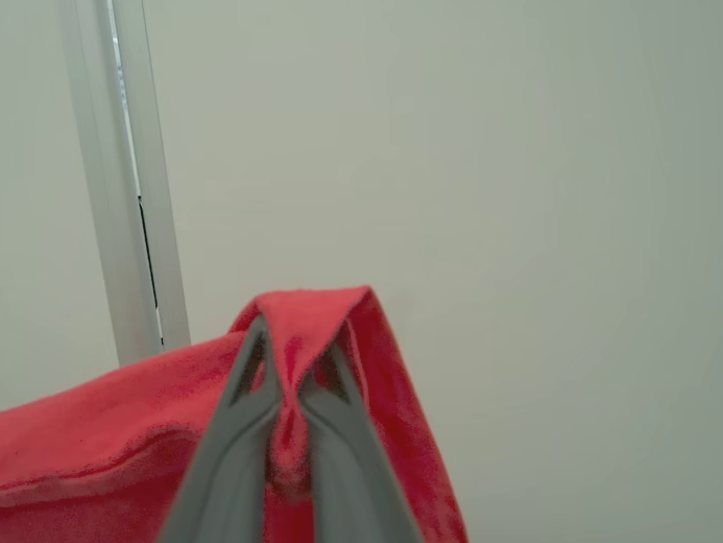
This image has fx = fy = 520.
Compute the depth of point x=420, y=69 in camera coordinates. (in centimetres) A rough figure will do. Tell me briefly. Roughly 37 cm from the viewpoint.
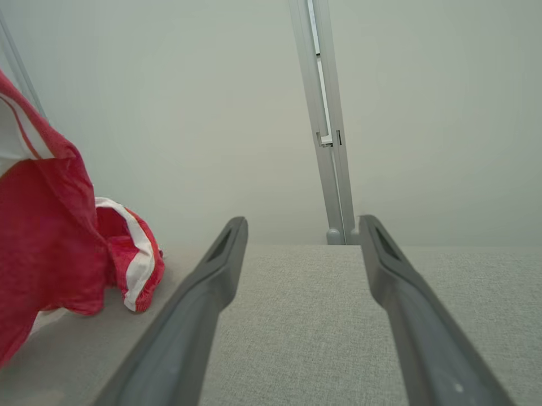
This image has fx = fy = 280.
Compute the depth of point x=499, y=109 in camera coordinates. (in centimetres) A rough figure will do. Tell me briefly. Roughly 49 cm from the viewpoint.
